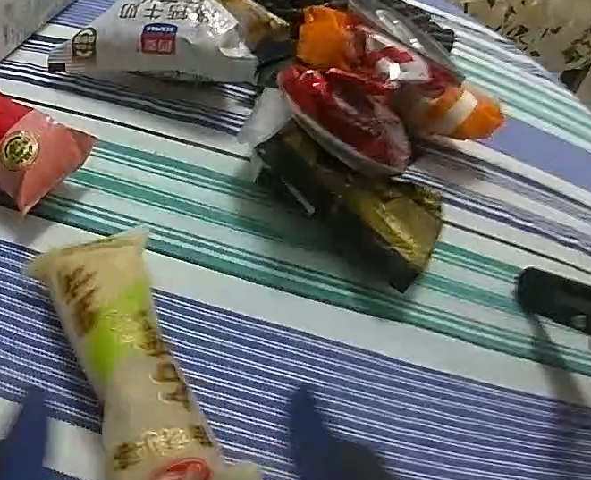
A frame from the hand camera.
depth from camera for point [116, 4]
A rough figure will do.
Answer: 22 cm
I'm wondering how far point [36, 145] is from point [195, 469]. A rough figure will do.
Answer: 12 cm
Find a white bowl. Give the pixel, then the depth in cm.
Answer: I'd need a view that shows the white bowl, and this one doesn't.
